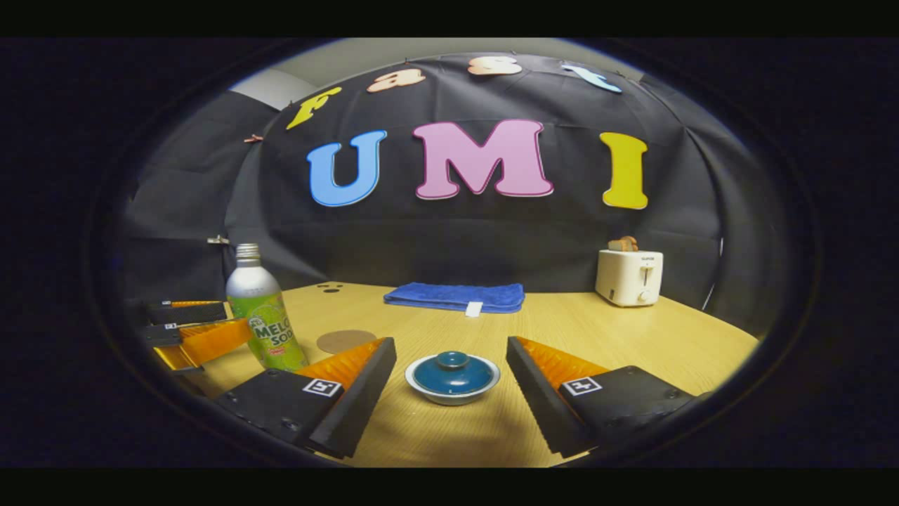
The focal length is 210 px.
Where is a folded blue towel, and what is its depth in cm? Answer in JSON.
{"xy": [455, 296], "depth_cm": 53.1}
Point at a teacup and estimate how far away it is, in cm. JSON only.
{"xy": [453, 378], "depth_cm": 15.2}
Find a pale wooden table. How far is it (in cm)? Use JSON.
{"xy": [562, 330], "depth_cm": 32.6}
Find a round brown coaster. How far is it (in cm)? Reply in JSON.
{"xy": [346, 341], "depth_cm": 29.2}
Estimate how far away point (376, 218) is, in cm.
59.1
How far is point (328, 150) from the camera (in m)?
0.505
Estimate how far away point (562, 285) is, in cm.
56.3
